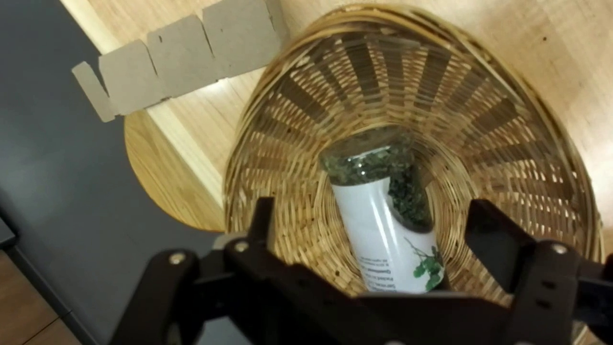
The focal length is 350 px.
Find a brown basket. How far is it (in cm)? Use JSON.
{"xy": [381, 67], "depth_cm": 17.0}
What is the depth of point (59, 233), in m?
1.751
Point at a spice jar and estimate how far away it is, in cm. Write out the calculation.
Location: (367, 161)
Edges: (344, 224), (427, 203)
Span in the image = √((427 - 344)² + (224 - 203)²) = 86 px
Physical span ≈ 4.4 cm
Depth = focal length × physical span / span in the image = 350 × 4.4 / 86 = 17.9 cm
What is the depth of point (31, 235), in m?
1.819
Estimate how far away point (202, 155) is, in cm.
25.5
